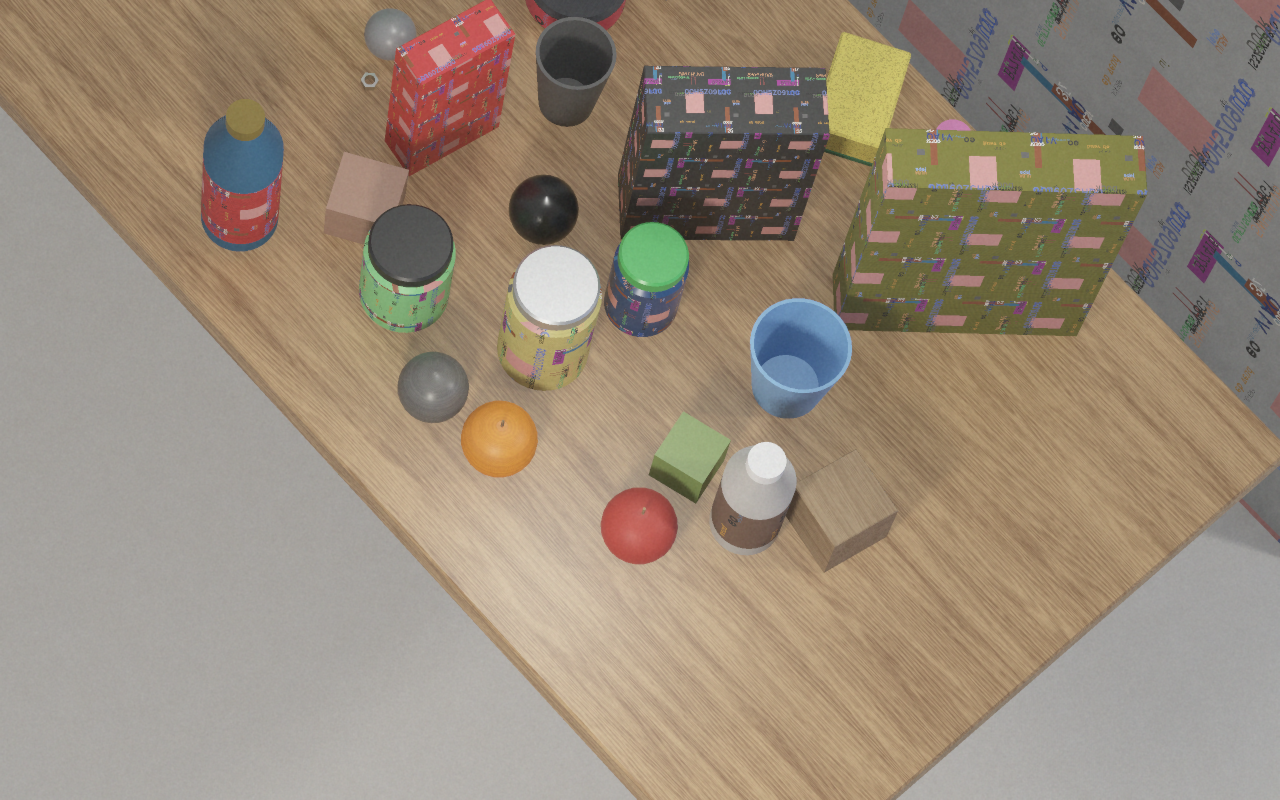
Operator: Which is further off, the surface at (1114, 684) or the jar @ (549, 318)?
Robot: the surface at (1114, 684)
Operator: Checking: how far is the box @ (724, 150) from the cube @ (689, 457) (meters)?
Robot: 0.24 meters
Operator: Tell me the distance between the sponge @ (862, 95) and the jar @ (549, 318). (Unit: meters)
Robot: 0.38 meters
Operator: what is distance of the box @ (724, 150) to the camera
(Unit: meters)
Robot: 3.52 meters
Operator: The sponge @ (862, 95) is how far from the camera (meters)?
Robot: 3.71 meters
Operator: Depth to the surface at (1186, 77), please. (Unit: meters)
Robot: 3.92 meters
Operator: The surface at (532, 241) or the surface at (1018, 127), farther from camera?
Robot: the surface at (1018, 127)
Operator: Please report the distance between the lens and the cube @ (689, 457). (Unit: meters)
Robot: 3.56 meters
